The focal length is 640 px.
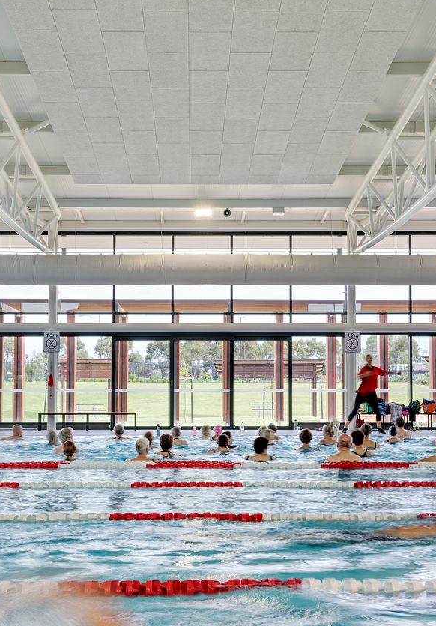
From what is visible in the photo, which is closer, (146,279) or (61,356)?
(146,279)

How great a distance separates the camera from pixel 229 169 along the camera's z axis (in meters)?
10.5

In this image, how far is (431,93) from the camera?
8.39 metres

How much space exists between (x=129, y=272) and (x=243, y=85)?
250 inches

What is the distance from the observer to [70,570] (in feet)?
17.1

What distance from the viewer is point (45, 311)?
16.6m

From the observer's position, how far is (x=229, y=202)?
1401 cm

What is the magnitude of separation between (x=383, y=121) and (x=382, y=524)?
6.53 meters

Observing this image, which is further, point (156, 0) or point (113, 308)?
point (113, 308)

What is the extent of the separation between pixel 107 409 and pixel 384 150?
31.1 feet

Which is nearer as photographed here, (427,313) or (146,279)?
(146,279)

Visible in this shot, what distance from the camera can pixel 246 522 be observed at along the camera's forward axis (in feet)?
21.7

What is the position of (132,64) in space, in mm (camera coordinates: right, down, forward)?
(-945, -2719, 7201)

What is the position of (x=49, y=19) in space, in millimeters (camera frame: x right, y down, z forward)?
(-1637, -2833, 6344)

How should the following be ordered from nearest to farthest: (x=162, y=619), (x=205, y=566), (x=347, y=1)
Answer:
(x=162, y=619) → (x=205, y=566) → (x=347, y=1)

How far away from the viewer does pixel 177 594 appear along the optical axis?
4.59 metres

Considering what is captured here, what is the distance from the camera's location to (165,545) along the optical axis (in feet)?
19.2

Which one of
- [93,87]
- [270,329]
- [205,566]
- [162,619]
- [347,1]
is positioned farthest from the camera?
[270,329]

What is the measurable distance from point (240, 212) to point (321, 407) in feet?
18.1

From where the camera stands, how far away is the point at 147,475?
9461 mm

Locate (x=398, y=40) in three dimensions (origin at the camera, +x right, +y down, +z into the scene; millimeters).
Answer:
(1858, -2796, 6874)

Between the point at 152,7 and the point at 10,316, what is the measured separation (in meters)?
11.8

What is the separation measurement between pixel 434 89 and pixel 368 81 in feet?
7.12
